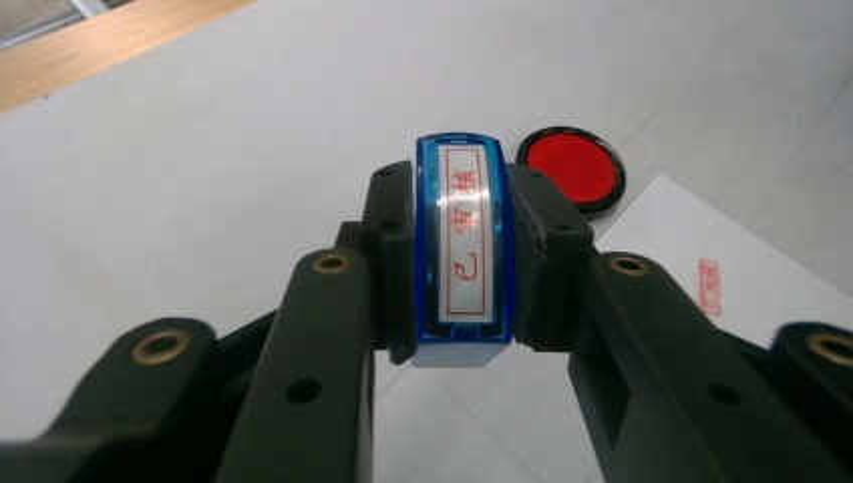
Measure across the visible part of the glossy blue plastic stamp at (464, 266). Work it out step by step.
True size ≈ 6.0 cm
Endpoints: (463, 366), (467, 134)
Apparent size = √((467 - 463)² + (366 - 134)²) = 232 px
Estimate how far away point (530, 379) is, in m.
0.212
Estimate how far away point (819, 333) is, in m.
0.065
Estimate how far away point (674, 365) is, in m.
0.057
